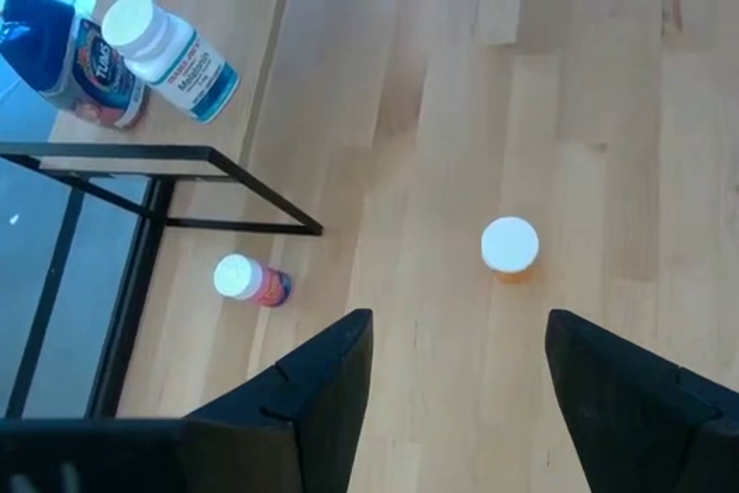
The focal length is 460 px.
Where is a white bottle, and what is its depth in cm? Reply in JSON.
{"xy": [171, 57], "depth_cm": 29.8}
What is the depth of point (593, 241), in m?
0.414
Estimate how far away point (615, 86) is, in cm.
44.0
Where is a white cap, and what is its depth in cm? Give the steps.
Pixel: (508, 234)
Endpoints: (482, 245), (538, 245)
Size in pixels = 538 - 482 = 56 px
Actual size ≈ 4.5 cm
Distance from the camera = focal length · actual size / size in pixels = 460 · 4.5 / 56 = 37.0 cm
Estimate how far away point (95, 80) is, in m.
0.326
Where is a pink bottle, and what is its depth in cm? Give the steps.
Pixel: (247, 281)
Endpoints: (245, 298), (259, 263)
Size in pixels = √((259 - 245)² + (298 - 263)²) = 38 px
Actual size ≈ 3.3 cm
Distance from the camera = focal length · actual size / size in pixels = 460 · 3.3 / 38 = 39.9 cm
